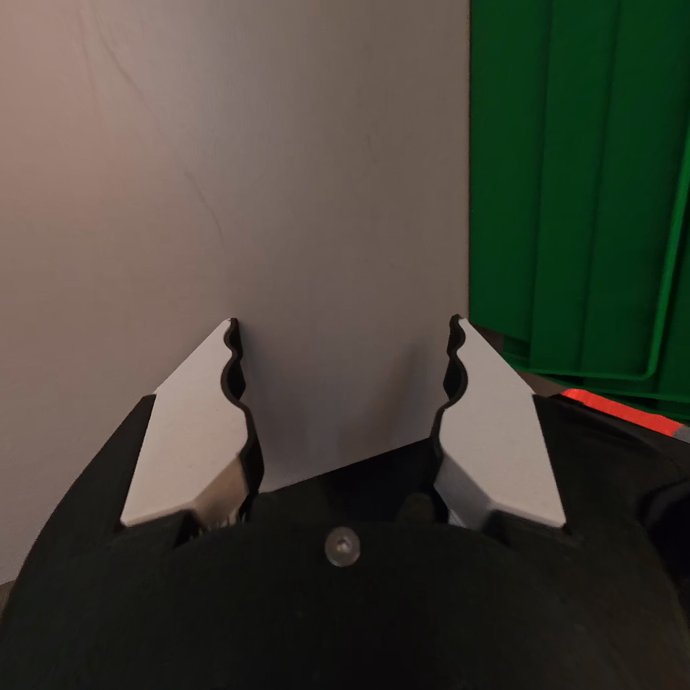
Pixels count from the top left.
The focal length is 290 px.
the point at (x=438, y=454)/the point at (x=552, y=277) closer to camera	point at (x=438, y=454)
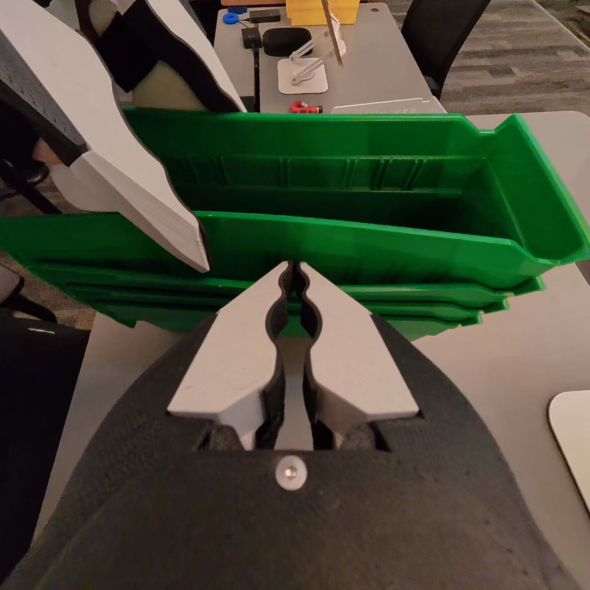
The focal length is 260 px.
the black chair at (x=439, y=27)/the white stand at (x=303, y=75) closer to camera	white stand
